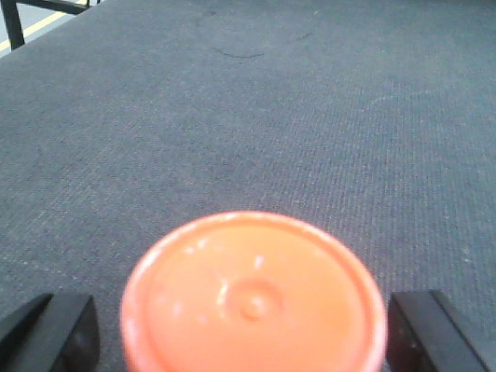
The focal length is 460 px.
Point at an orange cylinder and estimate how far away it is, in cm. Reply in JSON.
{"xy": [254, 316], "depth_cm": 8.2}
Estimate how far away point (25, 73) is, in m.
0.28
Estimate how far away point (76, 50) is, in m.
0.30
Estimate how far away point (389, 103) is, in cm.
27.2
